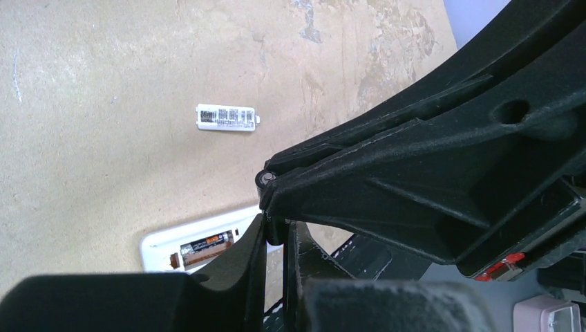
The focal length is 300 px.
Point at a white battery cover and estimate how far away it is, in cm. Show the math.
Pixel: (227, 117)
Edge pixels: (197, 116), (258, 119)
Apparent size = √((258 - 197)² + (119 - 116)²) = 61 px
Actual size ≈ 5.9 cm
Depth = focal length × actual size / apparent size = 300 × 5.9 / 61 = 29.0 cm
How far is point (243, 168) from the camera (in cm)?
29.7
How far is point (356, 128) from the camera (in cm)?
10.5
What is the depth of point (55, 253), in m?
0.210
